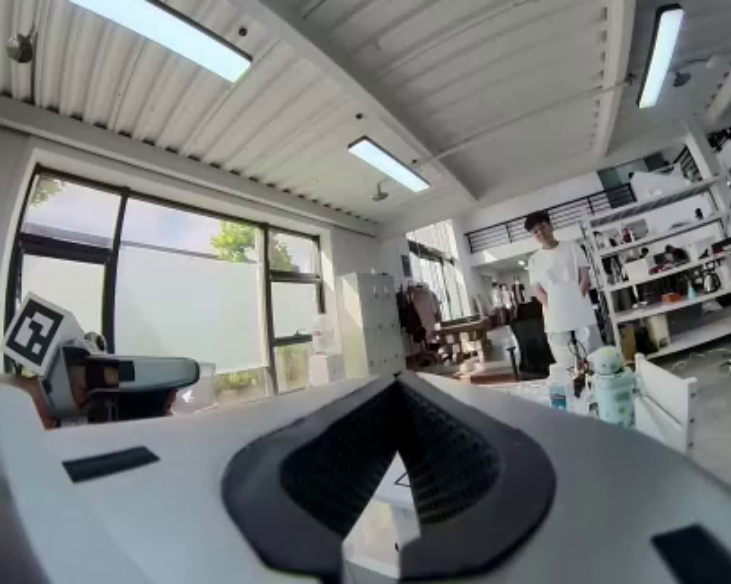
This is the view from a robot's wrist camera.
A string stretched from the spot at pixel 460,353 to the spot at pixel 266,272 would measure 3.3 metres.
The camera is separated from the spot at pixel 250,331 by 3.2 metres.
The spot at pixel 309,9 sits 1.1 metres from the camera.
The spot at pixel 266,272 has a depth from the camera of 3.4 metres.
Seen from the camera, the spot at pixel 460,353 lies at a depth of 4.4 metres.
Looking through the camera, the spot at pixel 424,160 is about 2.6 metres away.
The spot at pixel 484,90 lies at roughly 1.8 metres from the camera.
In camera coordinates, the spot at pixel 369,299 has a depth of 3.8 metres.
